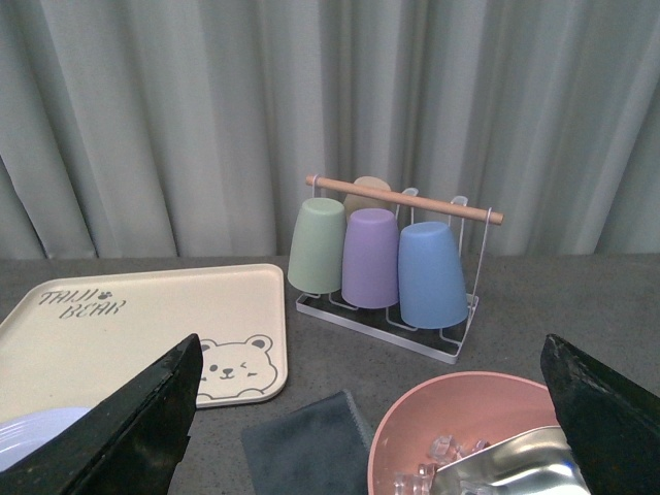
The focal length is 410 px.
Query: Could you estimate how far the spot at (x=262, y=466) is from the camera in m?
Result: 0.371 meters.
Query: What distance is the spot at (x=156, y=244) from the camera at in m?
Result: 0.692 meters.
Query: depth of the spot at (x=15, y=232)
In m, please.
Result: 0.671 meters.
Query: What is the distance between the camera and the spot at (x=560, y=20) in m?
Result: 0.542 meters.
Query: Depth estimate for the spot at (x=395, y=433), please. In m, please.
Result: 0.319 meters.
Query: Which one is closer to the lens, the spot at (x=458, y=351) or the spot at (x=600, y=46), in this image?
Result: The spot at (x=458, y=351).
